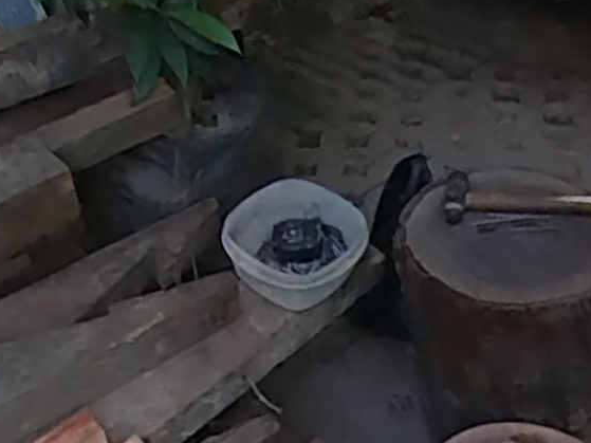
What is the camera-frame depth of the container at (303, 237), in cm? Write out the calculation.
Edges: (238, 203), (348, 278)
Physical size parallel to the image plane ≈ 17.0 cm
Size in pixels = √((348 - 238)² + (278 - 203)²) = 133 px
Focal length ≈ 850 px
Distance = focal length × physical size / size in pixels = 850 × 17.0 / 133 = 108.6 cm
